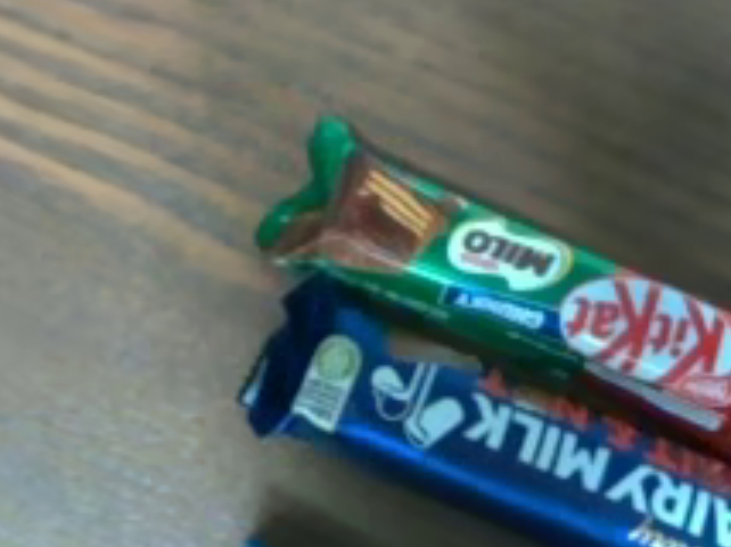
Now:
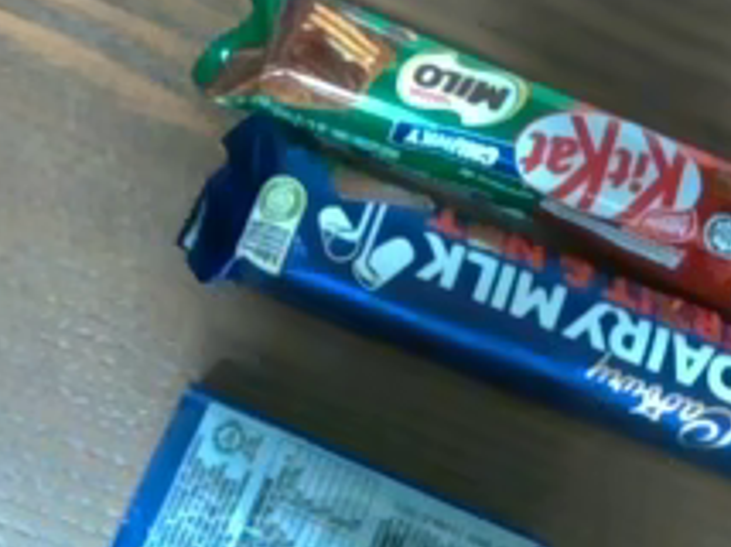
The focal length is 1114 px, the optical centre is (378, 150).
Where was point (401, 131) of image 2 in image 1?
[451, 294]
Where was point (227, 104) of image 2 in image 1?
[286, 265]
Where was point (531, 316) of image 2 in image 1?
[575, 477]
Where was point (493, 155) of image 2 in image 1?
[539, 319]
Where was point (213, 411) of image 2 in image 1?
out of view
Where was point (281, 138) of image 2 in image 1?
[338, 299]
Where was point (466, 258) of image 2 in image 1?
[512, 418]
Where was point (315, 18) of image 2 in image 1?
[371, 184]
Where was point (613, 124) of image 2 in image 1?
[654, 290]
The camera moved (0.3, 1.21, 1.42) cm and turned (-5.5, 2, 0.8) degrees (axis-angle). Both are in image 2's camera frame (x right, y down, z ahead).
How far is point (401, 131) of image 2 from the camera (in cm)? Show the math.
Same point in image 1: (451, 294)
Lens distortion: small
Without the rotation = (451, 294) rotated by (5.5, -2, -0.8) degrees = (413, 185)
Shift in y = 185 − 131 = 54 px
Pixels from centre = 185 − 150 = 35 px
Depth = (focal length × move down − pixels from centre × move ahead) ÷ shift = (1114 × 1.21 − 35 × 1.42) ÷ 54 = (1347.94 − 49.7) ÷ 54 = 1298.24 ÷ 54 = 24.0 cm
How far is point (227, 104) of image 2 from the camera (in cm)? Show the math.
Same point in image 1: (286, 265)
Lens distortion: small
Without the rotation = (286, 265) rotated by (5.5, -2, -0.8) degrees = (248, 159)
Shift in y = 159 − 104 = 55 px
Pixels from centre = 159 − 150 = 9 px
Depth = (focal length × move down − pixels from centre × move ahead) ÷ shift = (1114 × 1.21 − 9 × 1.42) ÷ 55 = (1347.94 − 12.78) ÷ 55 = 1335.16 ÷ 55 = 24.3 cm
